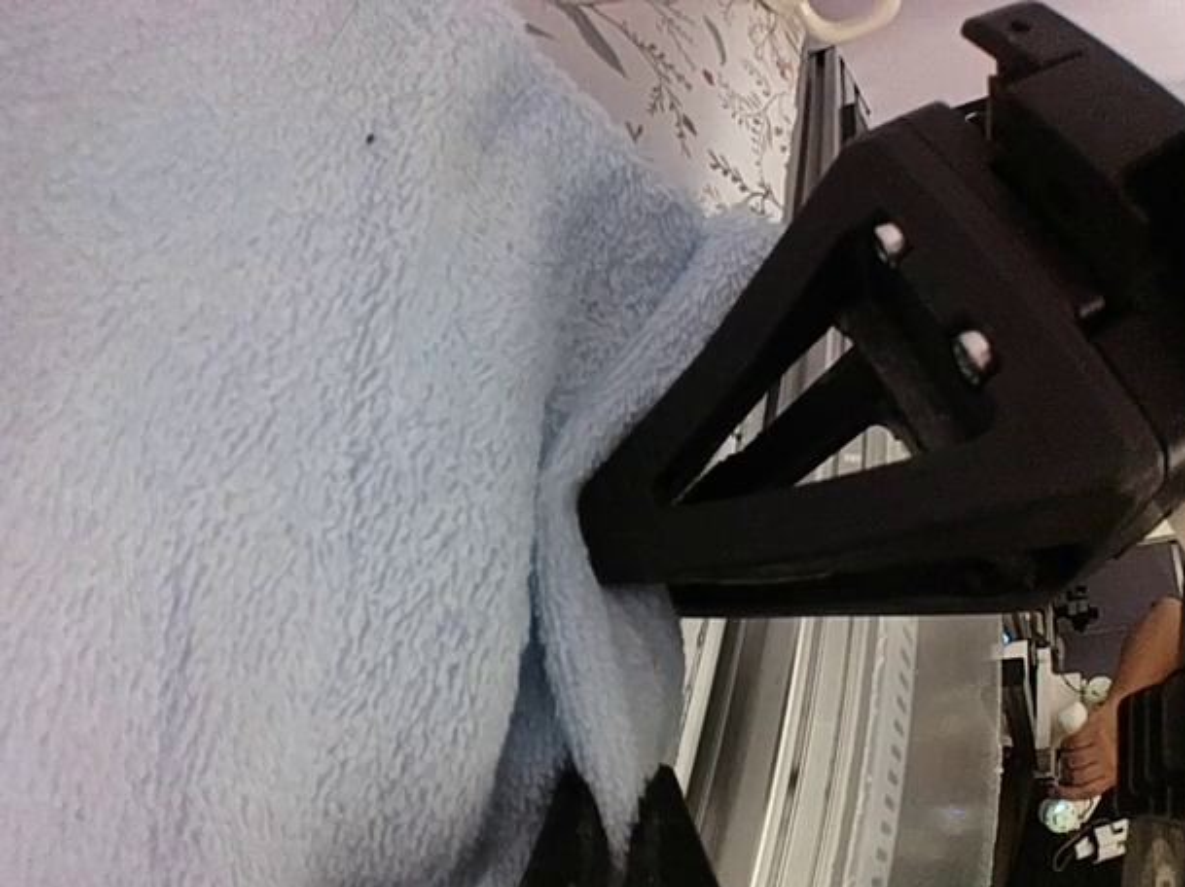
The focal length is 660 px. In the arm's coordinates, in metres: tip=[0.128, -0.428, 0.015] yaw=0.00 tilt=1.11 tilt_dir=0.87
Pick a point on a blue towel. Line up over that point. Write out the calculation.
Blue towel: pixel (347, 286)
Going straight down, the gripper lands at: (619, 793)
Gap right in the image ≈ -0.053 m
Gap up in the image ≈ 0.063 m
Image right, in the arm's axes = (cos(yaw), sin(yaw)) = (cos(0.00), sin(0.00)) = (1.000, 0.000)
Image up, in the arm's axes = (-sin(yaw), cos(yaw)) = (0.000, 1.000)
Move = gap right × image right + gap up × image up = -0.053 × (1.000, 0.000) + 0.063 × (0.000, 1.000) = (-0.053, 0.063) m
Target = tip + move = (0.128, -0.428) + (-0.053, 0.063) = (0.075, -0.365) m
Length of the move = √((-0.053)² + 0.063²) = 0.082 m
Lined up already (within 0.02 m)? 0.082 ≥ 0.02, so no
